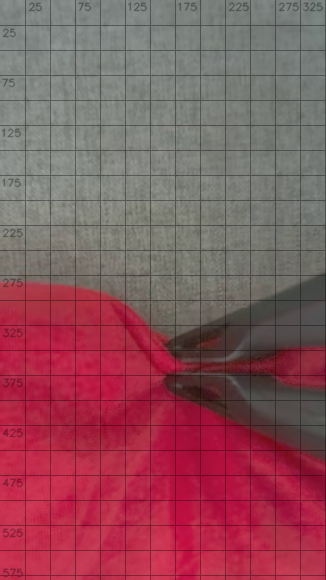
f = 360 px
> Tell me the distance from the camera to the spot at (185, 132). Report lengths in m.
~0.104 m
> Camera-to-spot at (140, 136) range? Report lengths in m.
~0.102 m
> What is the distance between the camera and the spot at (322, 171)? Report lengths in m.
~0.109 m
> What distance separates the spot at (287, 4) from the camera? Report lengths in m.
~0.109 m
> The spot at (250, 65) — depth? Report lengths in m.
~0.107 m
